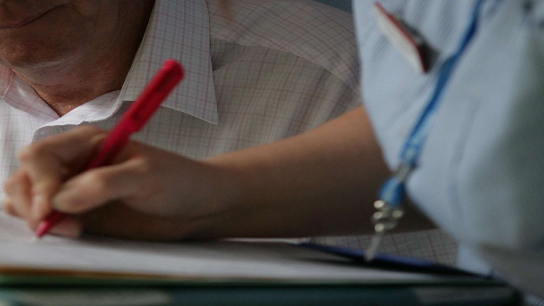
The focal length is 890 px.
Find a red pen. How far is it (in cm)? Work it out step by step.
Location: (128, 125)
Edges: (37, 237), (179, 64)
Size in pixels = √((179 - 37)² + (237 - 64)²) = 224 px
Actual size ≈ 13.5 cm
Distance = focal length · actual size / size in pixels = 890 · 13.5 / 224 = 53.6 cm
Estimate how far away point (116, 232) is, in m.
0.592
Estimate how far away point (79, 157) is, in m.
0.567
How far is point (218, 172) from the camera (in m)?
0.576
